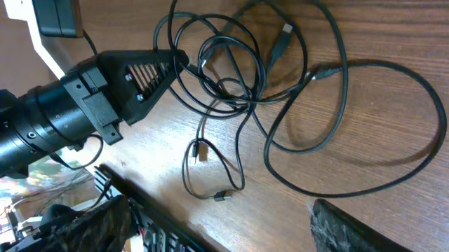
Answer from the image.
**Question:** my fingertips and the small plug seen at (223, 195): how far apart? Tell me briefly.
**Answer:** 23.1 centimeters from the fingertips.

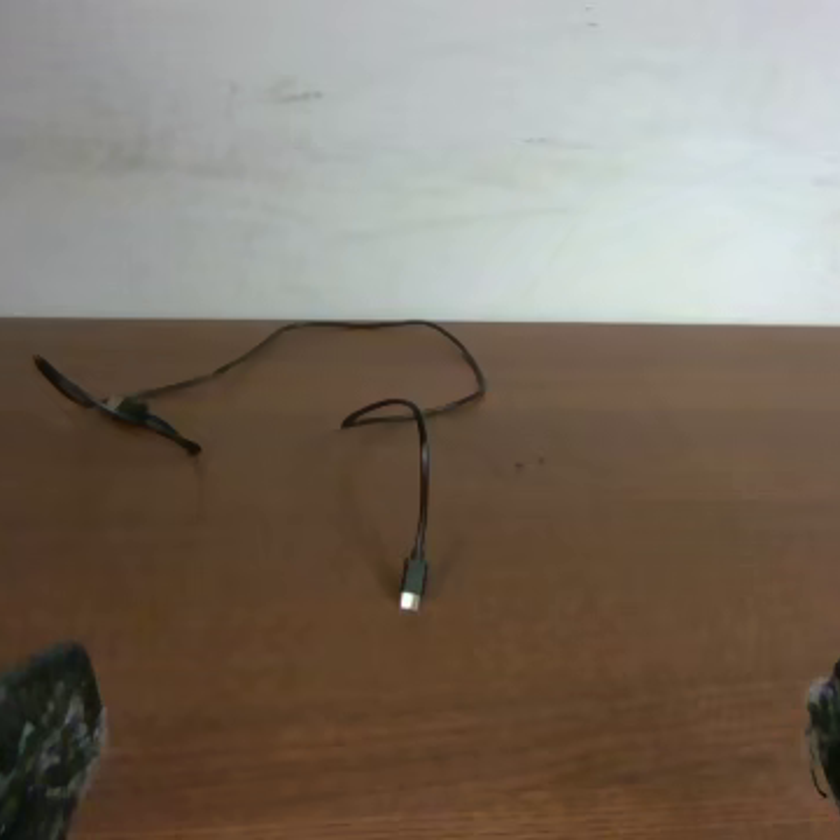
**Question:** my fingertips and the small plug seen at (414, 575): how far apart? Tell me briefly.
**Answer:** 26.5 centimeters from the fingertips.

